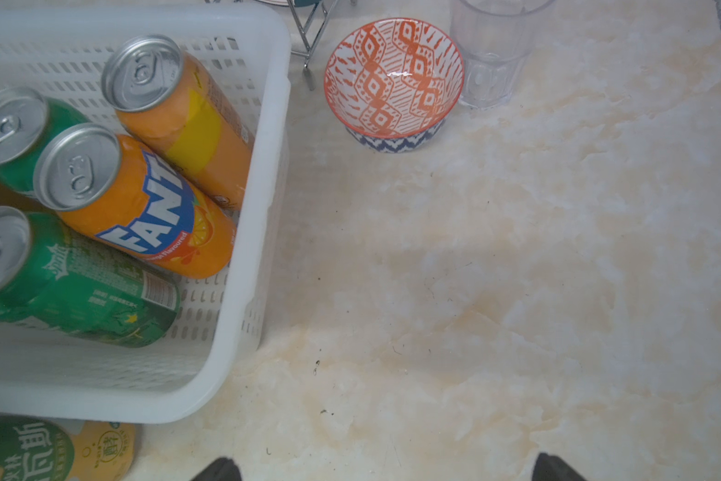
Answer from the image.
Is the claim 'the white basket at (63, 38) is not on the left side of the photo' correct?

no

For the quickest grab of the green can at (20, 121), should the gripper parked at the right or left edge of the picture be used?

left

